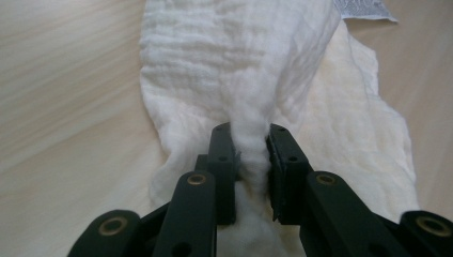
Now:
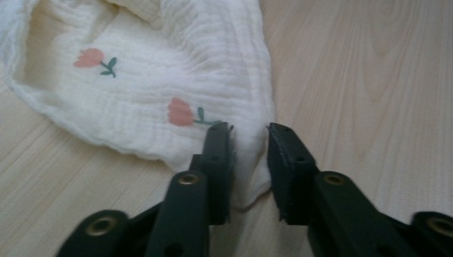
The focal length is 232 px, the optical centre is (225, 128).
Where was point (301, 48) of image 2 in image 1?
[443, 106]
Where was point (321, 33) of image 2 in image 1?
out of view
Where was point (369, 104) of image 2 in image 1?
out of view
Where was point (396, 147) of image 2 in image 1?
out of view
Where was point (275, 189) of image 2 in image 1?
on the gripper
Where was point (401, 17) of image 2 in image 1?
out of view
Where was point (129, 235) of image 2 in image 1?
on the gripper
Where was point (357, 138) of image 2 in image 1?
out of view
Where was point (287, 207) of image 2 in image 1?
on the gripper
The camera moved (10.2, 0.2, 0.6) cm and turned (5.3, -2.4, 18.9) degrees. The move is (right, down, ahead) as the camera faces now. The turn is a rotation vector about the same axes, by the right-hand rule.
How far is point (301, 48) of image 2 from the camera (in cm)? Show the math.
Match in image 1: (443, 106)
Lens distortion: small
Without the rotation = (443, 106) rotated by (-5.3, 2.4, -18.9) degrees = (441, 54)
Parallax in x = 441 − 301 = 140 px
Pixels from centre = 441 − 225 = 216 px
Depth = (focal length × move right − pixels from centre × move ahead) / parallax = (232 × 10.2 − 216 × 0.6) / 140 = (2366.4 − 129.6) / 140 = 2236.8 / 140 = 16.0 cm
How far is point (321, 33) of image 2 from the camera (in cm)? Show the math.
Match in image 1: out of view, so can't triangulate
Depth by eye ≈ 16.6 cm
